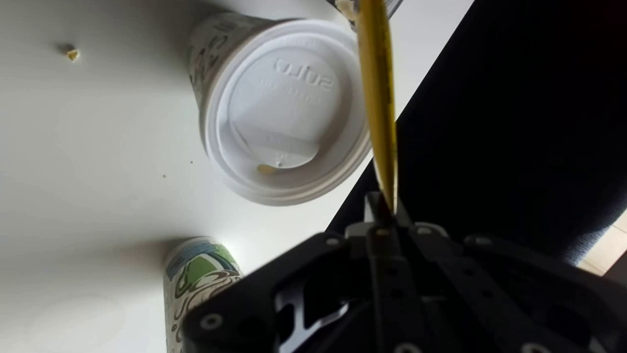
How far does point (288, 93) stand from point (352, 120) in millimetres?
41

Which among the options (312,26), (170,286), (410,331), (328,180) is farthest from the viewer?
(170,286)

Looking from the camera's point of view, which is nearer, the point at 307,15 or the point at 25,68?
the point at 25,68

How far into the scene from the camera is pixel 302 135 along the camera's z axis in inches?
7.51

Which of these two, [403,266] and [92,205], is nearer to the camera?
[403,266]

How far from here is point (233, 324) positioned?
8.5 centimetres

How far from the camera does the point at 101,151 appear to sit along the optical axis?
9.78 inches

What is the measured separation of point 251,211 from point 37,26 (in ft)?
0.660

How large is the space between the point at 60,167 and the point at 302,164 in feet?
0.560

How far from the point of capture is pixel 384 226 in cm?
13.1

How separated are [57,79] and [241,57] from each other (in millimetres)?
143

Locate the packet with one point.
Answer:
(378,84)

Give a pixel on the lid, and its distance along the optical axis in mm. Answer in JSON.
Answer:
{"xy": [288, 103], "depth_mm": 178}

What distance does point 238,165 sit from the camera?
0.172 metres

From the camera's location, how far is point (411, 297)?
8.8 centimetres

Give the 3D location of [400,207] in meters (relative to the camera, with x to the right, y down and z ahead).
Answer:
(0.035, 0.012, 0.150)

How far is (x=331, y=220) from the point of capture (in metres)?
0.395

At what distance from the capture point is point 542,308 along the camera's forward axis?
0.339ft

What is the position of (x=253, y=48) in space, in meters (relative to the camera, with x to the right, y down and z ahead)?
(-0.025, -0.053, 0.146)
